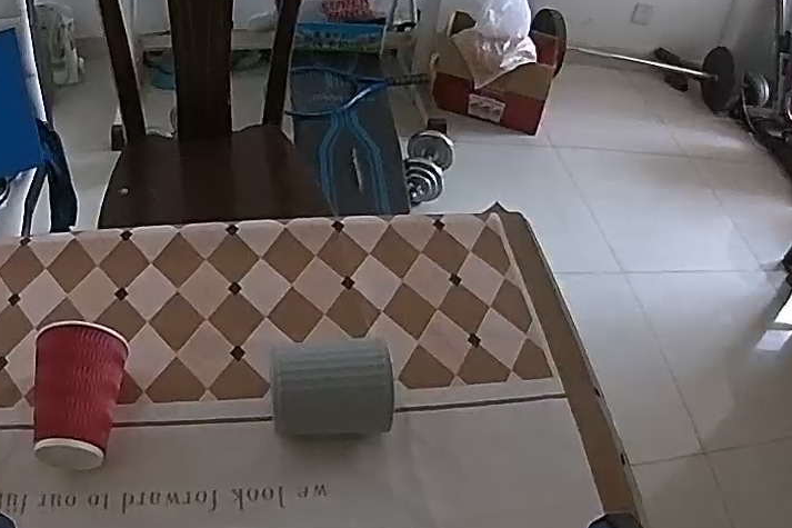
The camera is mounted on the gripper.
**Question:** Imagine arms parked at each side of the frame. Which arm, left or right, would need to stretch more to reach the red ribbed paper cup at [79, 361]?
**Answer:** right

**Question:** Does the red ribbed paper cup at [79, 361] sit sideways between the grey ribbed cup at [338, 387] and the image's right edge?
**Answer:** no

